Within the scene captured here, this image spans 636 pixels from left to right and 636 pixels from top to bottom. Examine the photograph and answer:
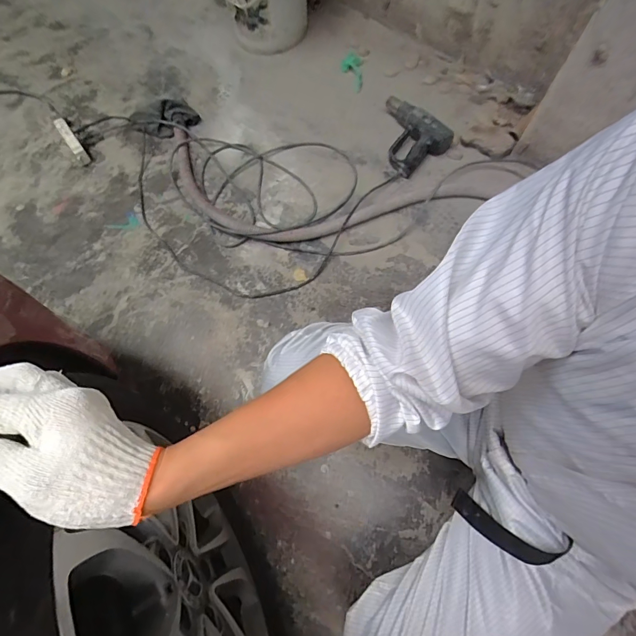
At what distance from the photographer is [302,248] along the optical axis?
3.353ft

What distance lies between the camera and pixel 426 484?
0.801m

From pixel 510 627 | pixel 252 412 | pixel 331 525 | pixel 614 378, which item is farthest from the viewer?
pixel 331 525

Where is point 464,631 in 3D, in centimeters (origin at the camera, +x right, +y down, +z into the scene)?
(17.7, 37.8, 45.8)

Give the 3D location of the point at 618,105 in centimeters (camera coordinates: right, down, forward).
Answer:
(63.9, -45.0, 80.8)

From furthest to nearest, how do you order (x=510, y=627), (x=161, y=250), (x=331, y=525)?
(x=161, y=250) > (x=331, y=525) > (x=510, y=627)

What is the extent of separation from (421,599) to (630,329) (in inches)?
18.12

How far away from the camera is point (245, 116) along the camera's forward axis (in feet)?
3.880

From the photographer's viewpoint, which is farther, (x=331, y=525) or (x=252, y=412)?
(x=331, y=525)

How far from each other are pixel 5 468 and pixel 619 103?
114.6 centimetres

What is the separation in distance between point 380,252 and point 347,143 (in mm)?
391

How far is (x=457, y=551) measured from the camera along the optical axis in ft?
1.722

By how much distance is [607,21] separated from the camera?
0.740 meters

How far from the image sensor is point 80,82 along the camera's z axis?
1300 mm

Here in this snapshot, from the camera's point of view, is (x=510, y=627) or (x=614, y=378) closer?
(x=614, y=378)

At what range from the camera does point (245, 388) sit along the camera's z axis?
89.8 cm

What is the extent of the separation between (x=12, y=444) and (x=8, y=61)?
1.736 meters

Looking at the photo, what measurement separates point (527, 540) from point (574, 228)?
43.4 cm

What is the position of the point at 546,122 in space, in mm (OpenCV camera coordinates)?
(586, -501, 976)

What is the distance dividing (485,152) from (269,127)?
647mm

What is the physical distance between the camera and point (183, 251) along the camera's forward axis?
103.6 cm

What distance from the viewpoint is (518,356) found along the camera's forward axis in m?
0.272

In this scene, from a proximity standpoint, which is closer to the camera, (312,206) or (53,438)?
(53,438)
